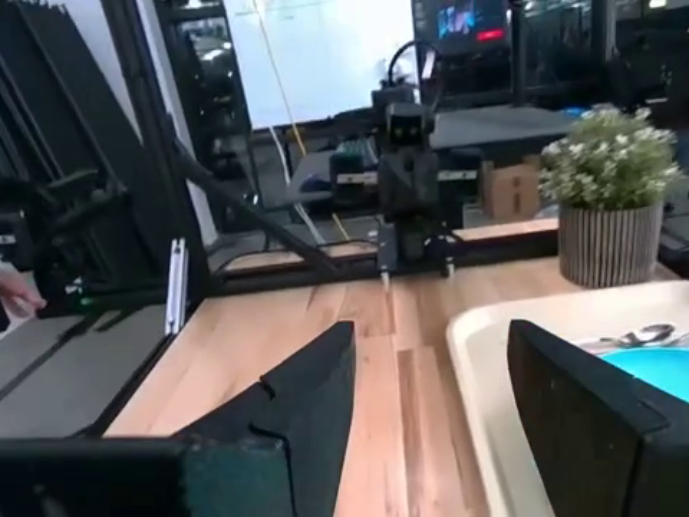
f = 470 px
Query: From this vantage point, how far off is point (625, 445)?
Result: Roughly 58mm
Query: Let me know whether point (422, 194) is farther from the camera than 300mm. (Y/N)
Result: Y
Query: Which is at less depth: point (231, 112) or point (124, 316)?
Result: Point (124, 316)
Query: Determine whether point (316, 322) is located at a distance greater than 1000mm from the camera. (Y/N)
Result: N
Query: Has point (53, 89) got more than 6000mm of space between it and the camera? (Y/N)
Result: N
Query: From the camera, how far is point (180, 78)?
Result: Roughly 3420mm
